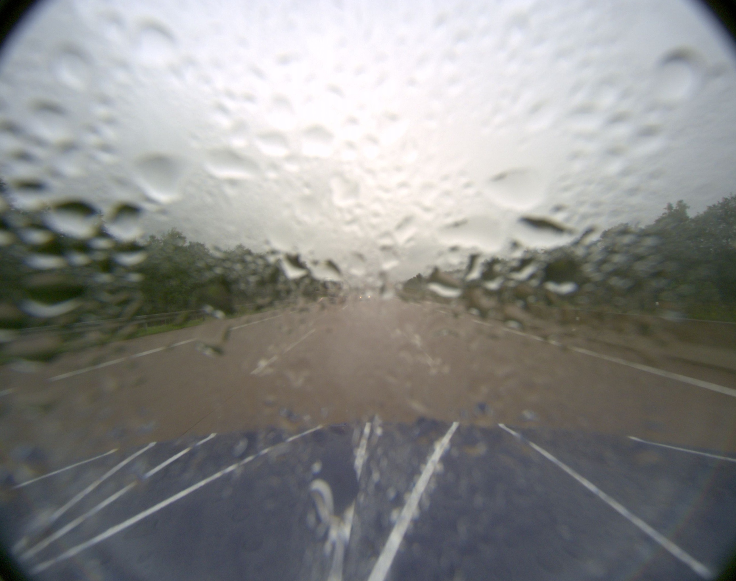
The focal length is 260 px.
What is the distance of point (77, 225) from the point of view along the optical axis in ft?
105

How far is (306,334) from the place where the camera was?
10.4 metres

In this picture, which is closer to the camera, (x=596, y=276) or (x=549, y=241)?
(x=596, y=276)

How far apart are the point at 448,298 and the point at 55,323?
99.0ft

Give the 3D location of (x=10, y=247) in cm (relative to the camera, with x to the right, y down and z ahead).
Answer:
(-2544, -326, 1832)

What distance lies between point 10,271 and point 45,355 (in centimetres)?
1867

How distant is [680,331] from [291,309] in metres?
24.3

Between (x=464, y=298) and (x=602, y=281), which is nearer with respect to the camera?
(x=464, y=298)

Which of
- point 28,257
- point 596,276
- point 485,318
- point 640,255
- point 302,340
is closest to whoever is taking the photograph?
point 302,340

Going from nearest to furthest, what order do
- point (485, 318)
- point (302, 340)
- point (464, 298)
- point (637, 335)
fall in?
point (637, 335) < point (302, 340) < point (485, 318) < point (464, 298)

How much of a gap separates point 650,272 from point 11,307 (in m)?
85.3

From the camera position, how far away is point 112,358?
7241 millimetres

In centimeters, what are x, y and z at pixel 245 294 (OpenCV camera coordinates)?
(-2411, 25, 5022)

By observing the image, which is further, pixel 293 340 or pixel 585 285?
pixel 585 285

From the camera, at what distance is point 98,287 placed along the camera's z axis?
2591cm

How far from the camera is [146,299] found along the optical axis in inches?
1117

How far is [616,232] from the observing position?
183 ft

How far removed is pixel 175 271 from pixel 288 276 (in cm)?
4126

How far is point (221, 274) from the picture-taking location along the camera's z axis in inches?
1729

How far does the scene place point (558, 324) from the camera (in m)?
8.33

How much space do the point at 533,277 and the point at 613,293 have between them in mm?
21878

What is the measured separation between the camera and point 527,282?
77.3m

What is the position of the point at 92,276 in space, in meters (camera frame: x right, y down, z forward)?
(-30.13, -1.81, 28.09)
